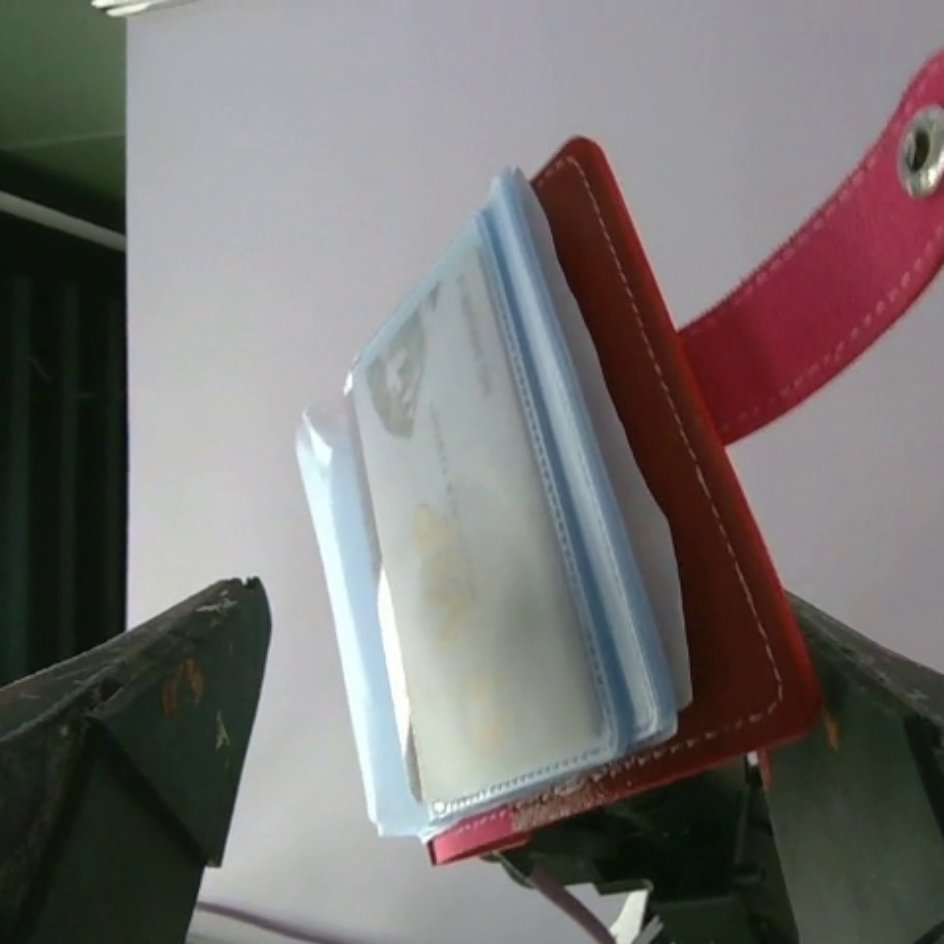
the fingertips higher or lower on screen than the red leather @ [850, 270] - Lower.
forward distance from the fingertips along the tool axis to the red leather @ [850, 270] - 1.6 cm.
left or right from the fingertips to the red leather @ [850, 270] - Right.
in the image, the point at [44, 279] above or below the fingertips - Above.
